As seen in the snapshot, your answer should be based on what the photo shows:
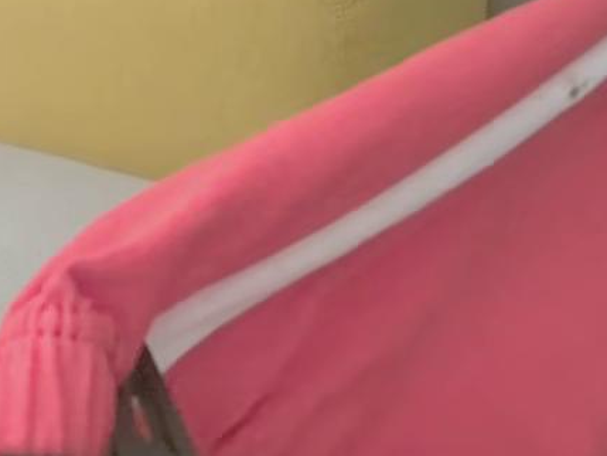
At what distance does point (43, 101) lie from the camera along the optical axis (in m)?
0.981

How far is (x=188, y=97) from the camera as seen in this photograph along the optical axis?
813mm

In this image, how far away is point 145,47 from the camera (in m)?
0.820

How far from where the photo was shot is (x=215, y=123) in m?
0.809

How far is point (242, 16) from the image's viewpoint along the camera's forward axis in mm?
735
